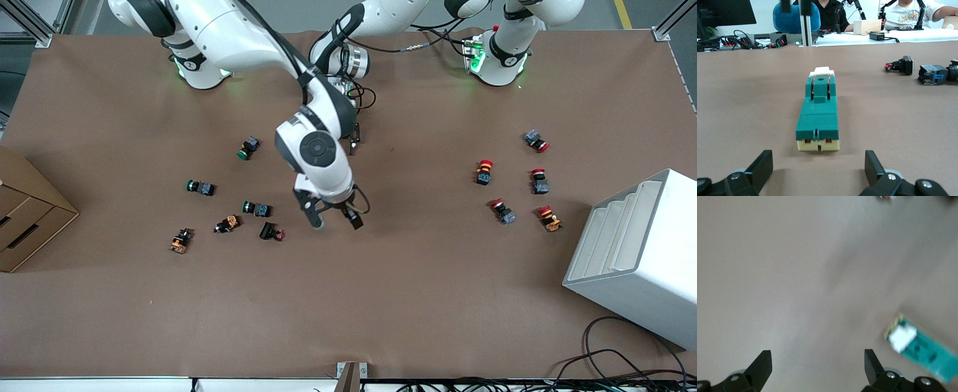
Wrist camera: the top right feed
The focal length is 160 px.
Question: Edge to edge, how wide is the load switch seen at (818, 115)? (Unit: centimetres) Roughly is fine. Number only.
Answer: 4

